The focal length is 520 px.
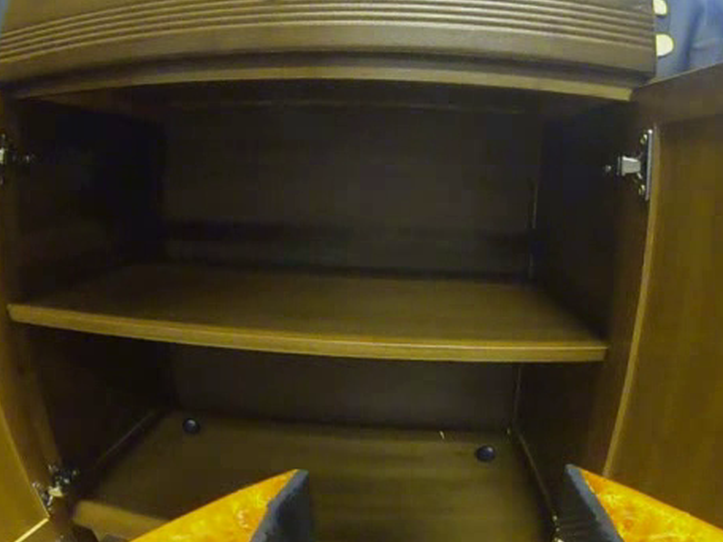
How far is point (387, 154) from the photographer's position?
66.5 cm

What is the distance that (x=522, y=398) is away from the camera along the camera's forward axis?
2.236 ft

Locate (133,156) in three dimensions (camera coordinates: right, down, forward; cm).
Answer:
(-31.9, -17.5, 63.6)

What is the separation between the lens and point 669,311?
0.900 ft

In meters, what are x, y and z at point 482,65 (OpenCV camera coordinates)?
(0.079, -0.160, 0.313)

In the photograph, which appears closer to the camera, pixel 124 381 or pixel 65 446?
pixel 65 446

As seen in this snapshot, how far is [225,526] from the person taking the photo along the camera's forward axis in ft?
0.376

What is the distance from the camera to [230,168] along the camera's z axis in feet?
2.257

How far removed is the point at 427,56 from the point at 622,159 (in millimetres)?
159

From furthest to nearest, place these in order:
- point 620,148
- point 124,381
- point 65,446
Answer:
1. point 124,381
2. point 65,446
3. point 620,148

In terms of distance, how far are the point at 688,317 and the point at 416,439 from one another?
541 mm

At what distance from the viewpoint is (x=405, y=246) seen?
2.252 feet

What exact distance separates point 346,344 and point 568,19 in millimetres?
316

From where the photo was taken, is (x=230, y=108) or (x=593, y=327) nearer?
(x=593, y=327)

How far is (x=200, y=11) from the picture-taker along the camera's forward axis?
320mm

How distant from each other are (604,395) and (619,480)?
0.261ft

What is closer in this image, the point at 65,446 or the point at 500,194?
the point at 65,446

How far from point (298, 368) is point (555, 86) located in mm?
584

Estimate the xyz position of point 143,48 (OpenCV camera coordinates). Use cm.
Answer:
(-17.3, -18.9, 32.9)

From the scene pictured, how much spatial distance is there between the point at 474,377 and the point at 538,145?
394 millimetres

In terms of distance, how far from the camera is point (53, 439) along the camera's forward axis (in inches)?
18.42

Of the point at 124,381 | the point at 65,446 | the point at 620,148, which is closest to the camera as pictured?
the point at 620,148

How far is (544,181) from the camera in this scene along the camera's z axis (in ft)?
2.000
